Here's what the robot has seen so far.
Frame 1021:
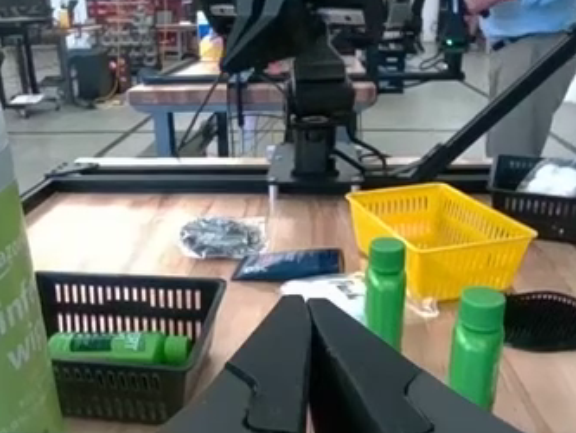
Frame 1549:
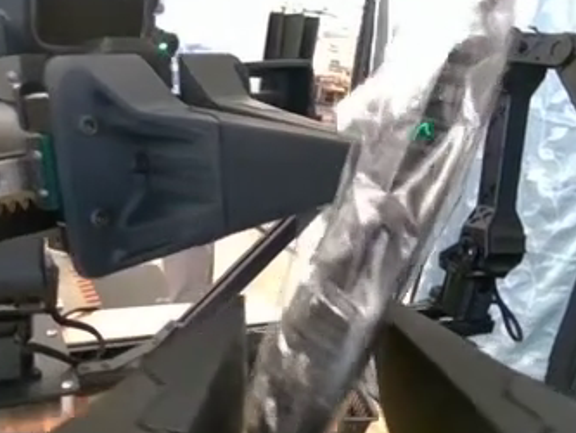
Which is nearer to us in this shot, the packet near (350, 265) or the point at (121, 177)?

The packet near (350, 265)

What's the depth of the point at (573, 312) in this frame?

Approximately 209.9 centimeters

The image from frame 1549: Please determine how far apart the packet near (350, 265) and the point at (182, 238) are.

Approximately 6.2 centimeters

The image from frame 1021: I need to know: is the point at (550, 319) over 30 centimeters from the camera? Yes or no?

Yes

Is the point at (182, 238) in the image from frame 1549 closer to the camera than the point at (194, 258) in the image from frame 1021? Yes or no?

Yes

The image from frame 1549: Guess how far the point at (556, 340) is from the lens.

Approximately 216.6 centimeters

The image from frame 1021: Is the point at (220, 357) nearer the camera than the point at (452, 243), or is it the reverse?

The point at (220, 357)

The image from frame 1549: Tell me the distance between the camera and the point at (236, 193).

Approximately 13.6 centimeters

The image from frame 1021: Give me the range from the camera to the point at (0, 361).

Approximately 21.3 centimeters

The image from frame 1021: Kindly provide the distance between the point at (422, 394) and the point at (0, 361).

Approximately 19.7 centimeters

